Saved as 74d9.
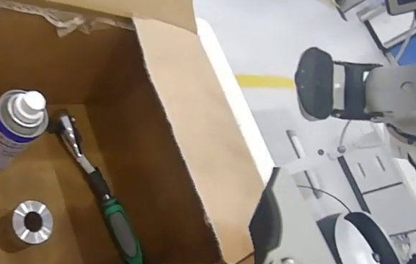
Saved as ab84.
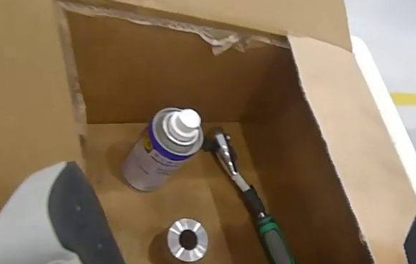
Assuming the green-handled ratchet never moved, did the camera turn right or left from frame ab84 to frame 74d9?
right
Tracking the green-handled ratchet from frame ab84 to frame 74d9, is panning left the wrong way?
no
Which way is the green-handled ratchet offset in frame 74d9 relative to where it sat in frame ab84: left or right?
left
